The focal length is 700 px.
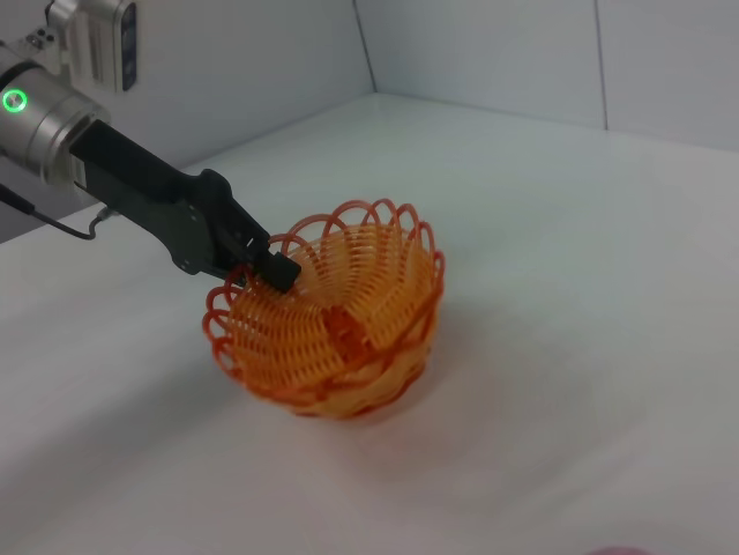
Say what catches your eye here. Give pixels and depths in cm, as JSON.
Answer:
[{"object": "basket", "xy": [336, 325], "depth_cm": 40.0}, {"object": "wall", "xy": [485, 47], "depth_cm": 69.5}]

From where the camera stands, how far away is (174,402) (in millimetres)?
409

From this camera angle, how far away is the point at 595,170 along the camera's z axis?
0.540 m

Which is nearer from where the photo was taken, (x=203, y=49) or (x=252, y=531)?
(x=252, y=531)

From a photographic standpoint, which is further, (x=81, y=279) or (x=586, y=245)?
(x=81, y=279)

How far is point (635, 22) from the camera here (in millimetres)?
530

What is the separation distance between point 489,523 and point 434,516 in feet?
0.074

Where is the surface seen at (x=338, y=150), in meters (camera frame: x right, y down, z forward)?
(-0.041, -0.138, 0.752)

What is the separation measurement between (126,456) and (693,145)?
0.449 metres

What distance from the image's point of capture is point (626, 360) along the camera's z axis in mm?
342

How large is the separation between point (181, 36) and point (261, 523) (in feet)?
2.106

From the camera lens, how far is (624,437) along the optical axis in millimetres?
299

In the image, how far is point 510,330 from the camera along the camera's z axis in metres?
0.387

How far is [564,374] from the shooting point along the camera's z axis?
0.344 metres

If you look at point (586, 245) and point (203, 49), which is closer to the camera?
point (586, 245)

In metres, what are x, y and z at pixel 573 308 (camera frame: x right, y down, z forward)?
(0.109, 0.016, 0.391)

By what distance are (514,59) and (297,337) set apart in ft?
1.319

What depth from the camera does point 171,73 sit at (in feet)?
2.644
